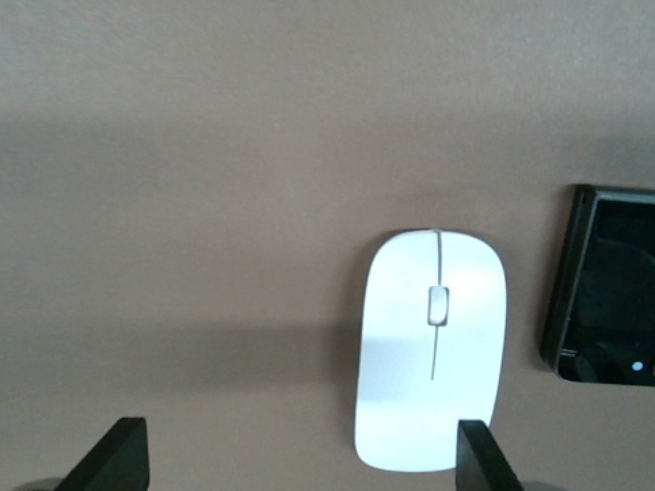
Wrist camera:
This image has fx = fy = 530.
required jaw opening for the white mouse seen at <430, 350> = 5.7cm.
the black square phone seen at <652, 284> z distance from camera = 20.9cm.
